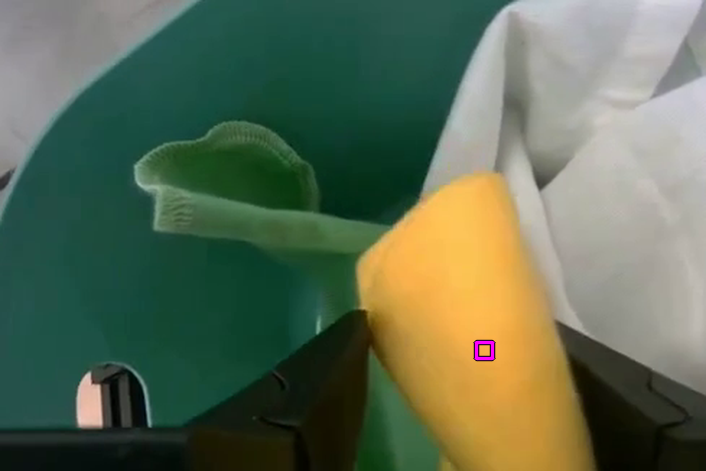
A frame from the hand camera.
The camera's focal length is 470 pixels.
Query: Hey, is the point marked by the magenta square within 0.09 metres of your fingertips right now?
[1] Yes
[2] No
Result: 1
